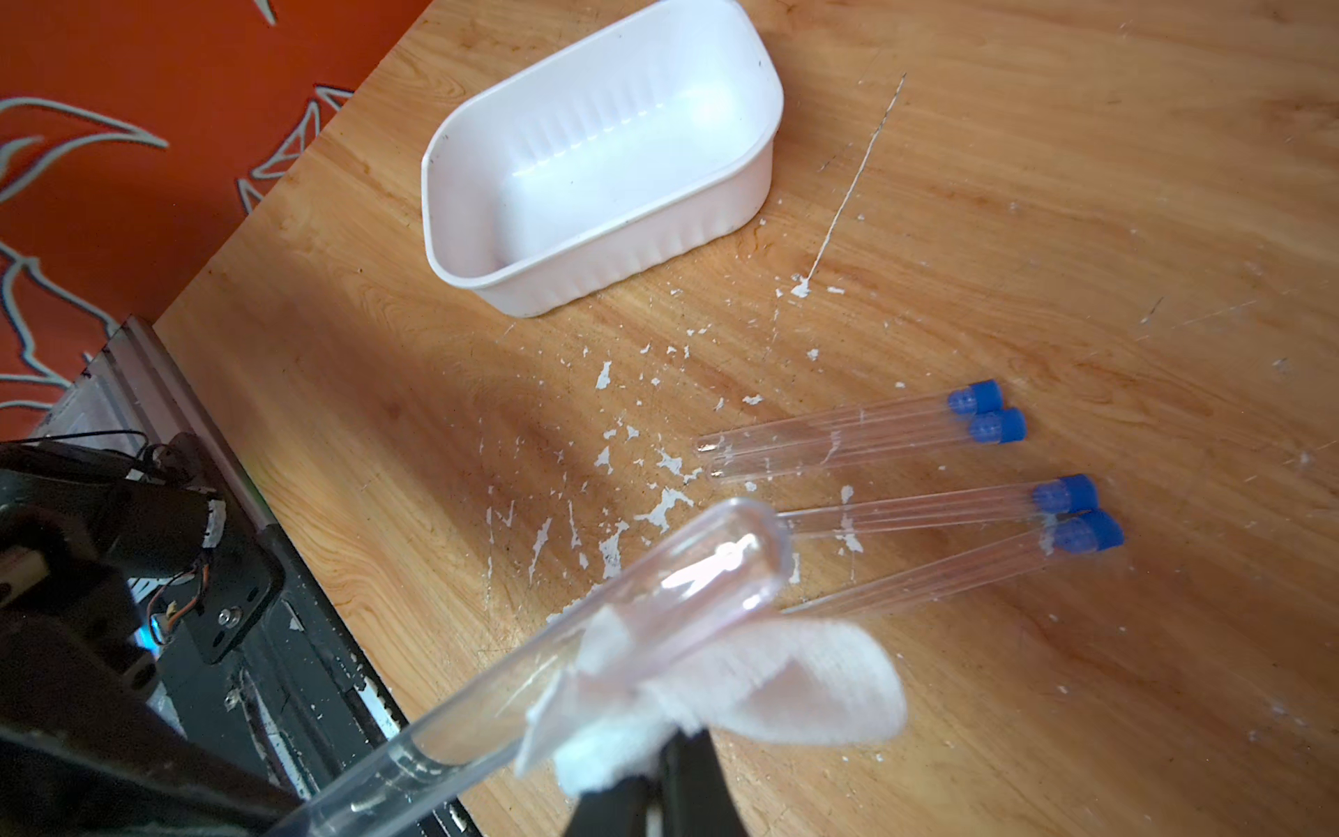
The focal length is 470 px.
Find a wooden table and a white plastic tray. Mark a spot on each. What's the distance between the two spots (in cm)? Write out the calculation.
Wooden table: at (1015, 182), depth ≈ 28.7 cm
White plastic tray: at (616, 246), depth ≈ 29.9 cm
Offset across the image ≈ 24.8 cm
Depth offset = 29.9 − 28.7 = 1.2 cm
Straight-line distance = √(offset across the image² + depth offset²) = √(24.8² + 1.2²) = 24.8 cm
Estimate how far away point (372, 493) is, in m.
0.35
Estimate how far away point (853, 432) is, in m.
0.27
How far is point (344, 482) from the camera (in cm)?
35.8
